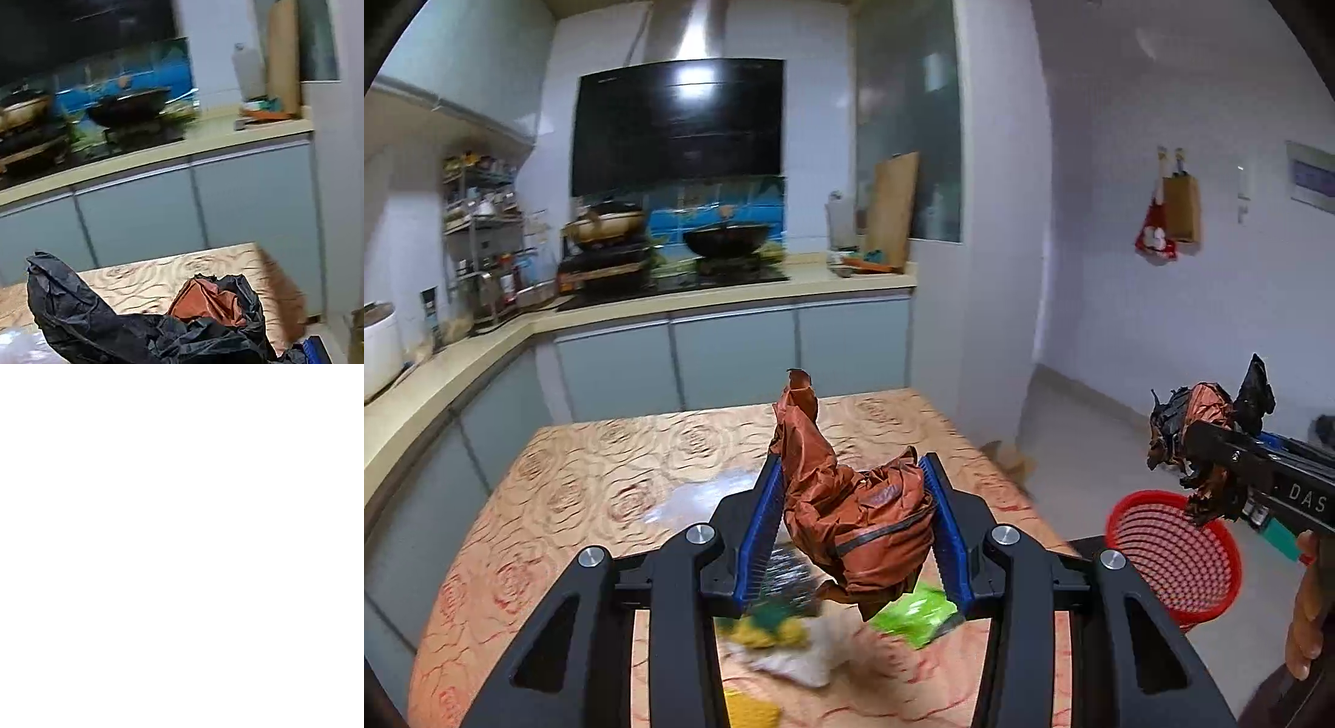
**What's nearer the camera in this picture, the crumpled black-and-brown wrapper at pixel (188,344) or the spot at (292,129)?**
The crumpled black-and-brown wrapper at pixel (188,344).

**The spot at (176,83) is how far from the camera?**
158.8 centimetres.

**depth from camera for the spot at (331,13)**
78.7 centimetres.

**In this picture, how far from the camera is the spot at (290,150)?**
110.6 centimetres.

**More than 80 centimetres between the camera and the spot at (223,86)? Reply YES or NO.**
YES.

**What distance separates the spot at (112,351) from the camera?**
7.4 centimetres.

